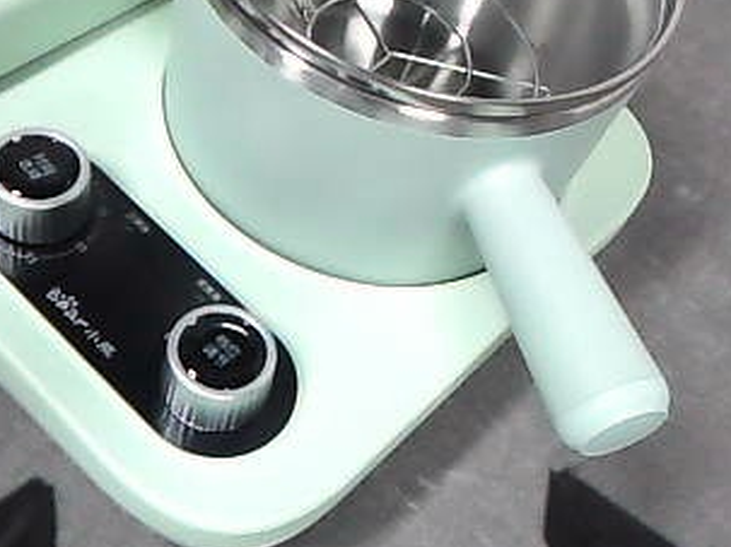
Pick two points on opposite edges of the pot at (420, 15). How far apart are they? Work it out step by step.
Physical size ≈ 14.3 cm
Edge pixels: (168, 117), (602, 132)
Size in pixels = √((602 - 168)² + (132 - 117)²) = 434 px
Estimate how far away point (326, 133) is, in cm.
31.3
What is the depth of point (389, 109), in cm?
29.9
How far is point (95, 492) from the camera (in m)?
0.366
